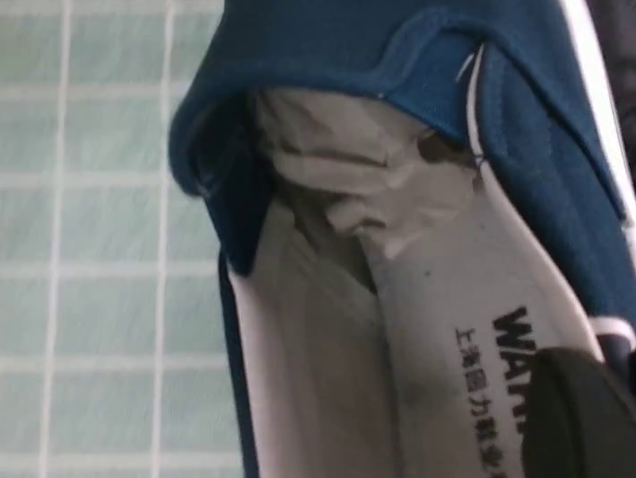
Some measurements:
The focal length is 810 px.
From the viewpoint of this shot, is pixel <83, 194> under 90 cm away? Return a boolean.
true

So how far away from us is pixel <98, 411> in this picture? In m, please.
0.365 m

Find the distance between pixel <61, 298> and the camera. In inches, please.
14.6 in

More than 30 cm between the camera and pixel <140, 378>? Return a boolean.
true

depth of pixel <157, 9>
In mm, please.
378 mm

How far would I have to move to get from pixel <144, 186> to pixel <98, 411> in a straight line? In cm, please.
10.4 cm

